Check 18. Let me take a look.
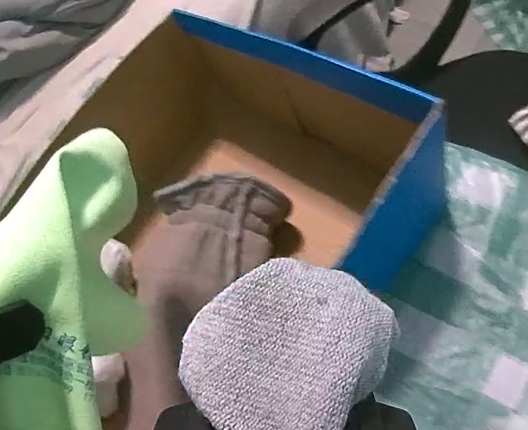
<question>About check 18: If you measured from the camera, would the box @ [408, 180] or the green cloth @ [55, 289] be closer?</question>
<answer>green cloth</answer>
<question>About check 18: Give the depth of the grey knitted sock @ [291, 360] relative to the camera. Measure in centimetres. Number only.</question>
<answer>8.7</answer>
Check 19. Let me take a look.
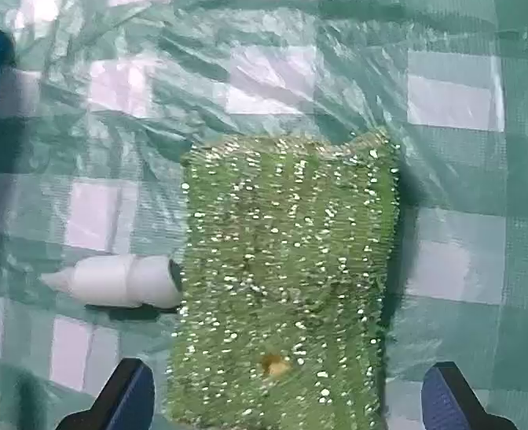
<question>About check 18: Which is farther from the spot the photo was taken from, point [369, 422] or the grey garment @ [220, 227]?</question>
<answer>grey garment @ [220, 227]</answer>
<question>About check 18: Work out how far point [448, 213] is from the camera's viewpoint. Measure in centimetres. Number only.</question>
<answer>31.7</answer>
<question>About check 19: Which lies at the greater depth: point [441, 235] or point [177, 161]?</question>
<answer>point [177, 161]</answer>
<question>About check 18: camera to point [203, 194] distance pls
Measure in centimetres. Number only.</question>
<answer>31.7</answer>
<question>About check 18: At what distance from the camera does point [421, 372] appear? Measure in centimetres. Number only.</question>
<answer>27.8</answer>
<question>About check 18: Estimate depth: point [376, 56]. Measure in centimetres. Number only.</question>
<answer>126.1</answer>
